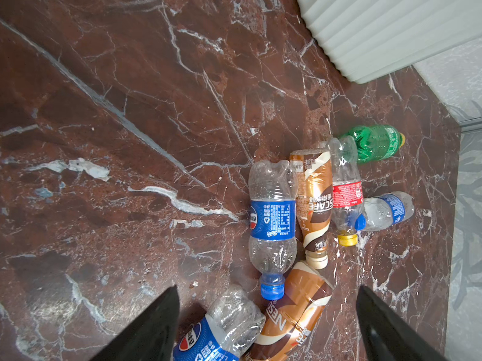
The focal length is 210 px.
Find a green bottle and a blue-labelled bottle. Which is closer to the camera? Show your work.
Green bottle: pixel (379, 140), depth ≈ 34.3 cm
Blue-labelled bottle: pixel (271, 178), depth ≈ 23.7 cm
Compare the depths: 23.7 < 34.3
Closer to the camera: blue-labelled bottle
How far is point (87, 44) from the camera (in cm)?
19.8
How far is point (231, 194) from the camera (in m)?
0.27
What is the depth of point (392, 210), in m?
0.37
